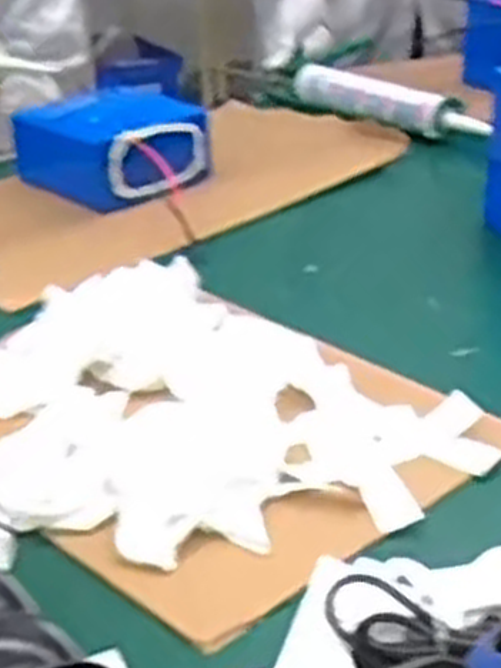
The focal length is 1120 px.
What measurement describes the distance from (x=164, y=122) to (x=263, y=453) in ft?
1.555

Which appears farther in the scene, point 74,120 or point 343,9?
point 343,9

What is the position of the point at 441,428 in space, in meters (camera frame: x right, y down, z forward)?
(0.117, 0.058, 0.681)

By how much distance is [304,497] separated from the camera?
628mm

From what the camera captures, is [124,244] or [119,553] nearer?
[119,553]

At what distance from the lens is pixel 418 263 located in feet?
3.007

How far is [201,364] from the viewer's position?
757 millimetres

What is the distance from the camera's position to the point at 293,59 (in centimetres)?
132.8

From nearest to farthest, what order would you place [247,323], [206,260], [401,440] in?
[401,440] < [247,323] < [206,260]

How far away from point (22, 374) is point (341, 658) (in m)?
0.331

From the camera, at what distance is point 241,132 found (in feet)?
3.998

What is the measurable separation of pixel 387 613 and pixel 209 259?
47.2 cm

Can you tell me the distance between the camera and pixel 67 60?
1.435 metres

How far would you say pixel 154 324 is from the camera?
2.581 ft

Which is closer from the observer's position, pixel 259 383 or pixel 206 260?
pixel 259 383

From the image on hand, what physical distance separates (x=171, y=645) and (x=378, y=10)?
1.068m

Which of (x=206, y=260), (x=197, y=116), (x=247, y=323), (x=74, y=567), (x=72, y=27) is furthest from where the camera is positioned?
(x=72, y=27)

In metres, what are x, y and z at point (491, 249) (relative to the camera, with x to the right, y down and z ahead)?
(0.214, -0.075, 0.982)

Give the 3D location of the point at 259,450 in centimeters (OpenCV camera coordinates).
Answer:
(0.5, 7.0, 66.9)

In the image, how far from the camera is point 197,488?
62.7 centimetres

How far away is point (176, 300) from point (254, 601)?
30.1cm

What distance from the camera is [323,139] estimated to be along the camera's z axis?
116.7 centimetres

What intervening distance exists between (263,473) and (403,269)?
12.20 inches
